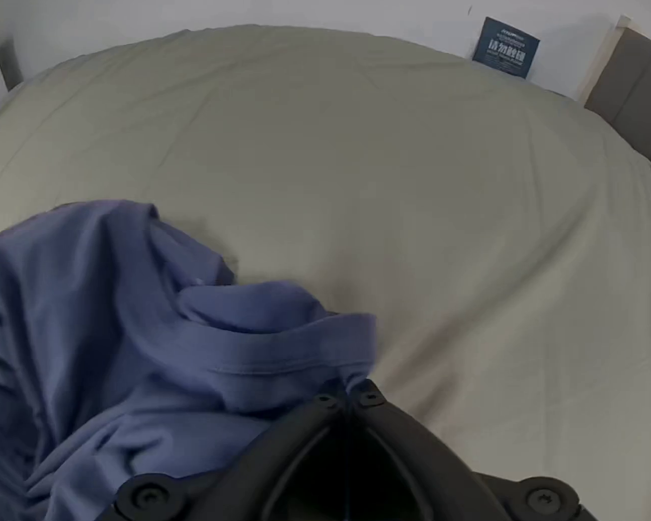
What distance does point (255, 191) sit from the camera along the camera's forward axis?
0.195 metres

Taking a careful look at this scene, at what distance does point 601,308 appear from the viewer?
0.150m

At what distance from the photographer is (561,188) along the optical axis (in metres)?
0.219

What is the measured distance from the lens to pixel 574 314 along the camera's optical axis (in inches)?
5.86

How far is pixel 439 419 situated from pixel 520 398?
5.3cm

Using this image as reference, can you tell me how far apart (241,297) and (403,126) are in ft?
0.718

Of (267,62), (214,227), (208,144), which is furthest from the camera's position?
(267,62)

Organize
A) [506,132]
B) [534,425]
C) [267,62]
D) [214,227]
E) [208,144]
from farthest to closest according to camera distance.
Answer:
[267,62] → [506,132] → [208,144] → [214,227] → [534,425]

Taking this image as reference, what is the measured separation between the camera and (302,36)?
1.448ft

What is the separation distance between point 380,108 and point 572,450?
0.331 meters

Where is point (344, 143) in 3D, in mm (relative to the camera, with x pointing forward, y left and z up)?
(226, -15, 97)

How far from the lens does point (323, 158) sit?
0.214 m

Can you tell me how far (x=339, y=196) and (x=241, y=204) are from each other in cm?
6.8

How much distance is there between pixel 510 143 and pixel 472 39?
0.609 meters

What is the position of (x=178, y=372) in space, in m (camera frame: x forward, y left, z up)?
(0.127, 0.075, -0.056)

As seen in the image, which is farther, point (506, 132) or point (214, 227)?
point (506, 132)

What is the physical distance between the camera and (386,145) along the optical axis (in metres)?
0.229

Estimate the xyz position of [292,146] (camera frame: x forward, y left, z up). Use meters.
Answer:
(0.221, 0.028, 0.092)

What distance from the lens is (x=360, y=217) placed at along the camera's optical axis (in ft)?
0.608

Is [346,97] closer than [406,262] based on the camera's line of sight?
No

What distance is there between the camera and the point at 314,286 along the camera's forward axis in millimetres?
159

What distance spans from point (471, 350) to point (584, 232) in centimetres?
17.9

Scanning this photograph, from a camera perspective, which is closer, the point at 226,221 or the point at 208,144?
the point at 226,221
